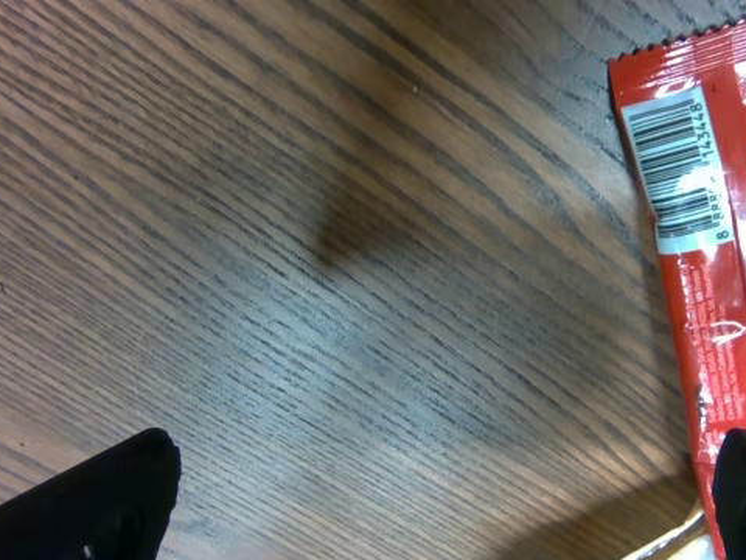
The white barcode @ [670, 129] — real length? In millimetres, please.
Approximately 33 millimetres.
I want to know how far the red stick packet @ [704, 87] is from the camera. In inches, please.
Approximately 4 inches.
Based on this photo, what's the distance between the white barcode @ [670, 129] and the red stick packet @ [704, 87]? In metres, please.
Approximately 0.01 metres.
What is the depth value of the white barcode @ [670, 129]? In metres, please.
Approximately 0.10 metres.
